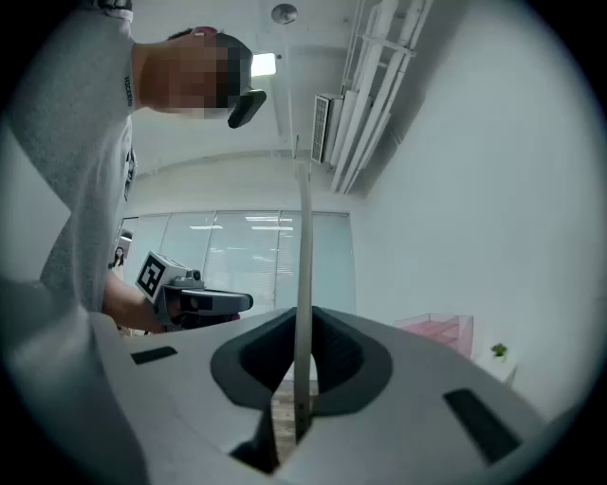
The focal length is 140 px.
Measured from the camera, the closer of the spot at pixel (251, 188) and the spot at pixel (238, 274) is the spot at pixel (238, 274).
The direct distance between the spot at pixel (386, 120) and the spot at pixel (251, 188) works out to 2.0 meters.
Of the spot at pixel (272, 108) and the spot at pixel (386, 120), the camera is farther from the spot at pixel (272, 108).
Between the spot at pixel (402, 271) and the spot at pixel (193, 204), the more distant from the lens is the spot at pixel (193, 204).
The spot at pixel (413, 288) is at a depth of 1.0 meters.
